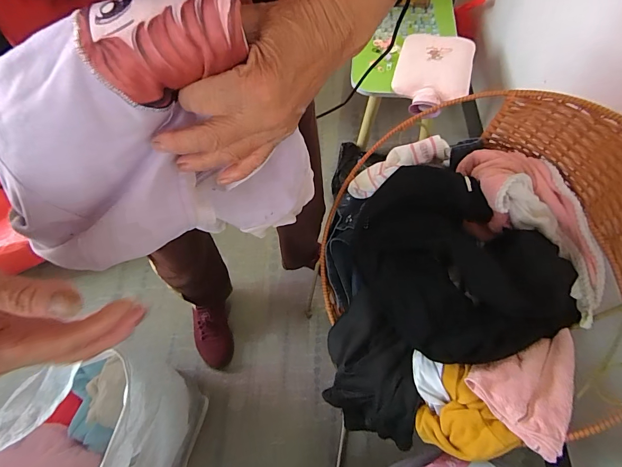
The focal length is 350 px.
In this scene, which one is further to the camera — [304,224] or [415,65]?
[415,65]

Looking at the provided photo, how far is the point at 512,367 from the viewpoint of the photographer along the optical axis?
0.50 metres

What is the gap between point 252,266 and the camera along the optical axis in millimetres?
995

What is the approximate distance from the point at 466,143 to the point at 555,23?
39.5cm

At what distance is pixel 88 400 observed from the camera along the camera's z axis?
0.76 metres

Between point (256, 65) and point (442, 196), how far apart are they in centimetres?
42.5

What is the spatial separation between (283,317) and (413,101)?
0.64 meters

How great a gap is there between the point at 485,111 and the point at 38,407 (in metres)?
1.31

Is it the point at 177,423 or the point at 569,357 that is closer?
the point at 569,357

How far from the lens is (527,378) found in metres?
0.49

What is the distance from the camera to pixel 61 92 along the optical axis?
0.20 meters

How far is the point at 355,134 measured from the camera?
1.24 meters

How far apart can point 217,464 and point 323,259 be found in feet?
1.78

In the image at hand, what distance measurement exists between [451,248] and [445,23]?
2.710 feet

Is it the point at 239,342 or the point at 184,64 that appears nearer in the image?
the point at 184,64

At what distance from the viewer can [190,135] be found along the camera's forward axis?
225 millimetres

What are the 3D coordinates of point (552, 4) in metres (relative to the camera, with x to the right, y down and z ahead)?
(0.505, -0.478, 0.736)

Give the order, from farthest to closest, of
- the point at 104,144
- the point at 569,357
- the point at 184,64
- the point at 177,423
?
the point at 177,423 > the point at 569,357 > the point at 104,144 > the point at 184,64

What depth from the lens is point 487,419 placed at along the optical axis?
482 millimetres

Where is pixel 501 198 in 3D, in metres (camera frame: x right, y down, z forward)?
(0.273, -0.051, 0.506)

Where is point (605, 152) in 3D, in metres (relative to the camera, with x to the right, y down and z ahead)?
(0.404, -0.111, 0.483)

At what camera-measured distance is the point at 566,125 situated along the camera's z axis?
50.9 cm

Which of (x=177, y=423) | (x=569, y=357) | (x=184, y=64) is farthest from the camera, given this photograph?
(x=177, y=423)
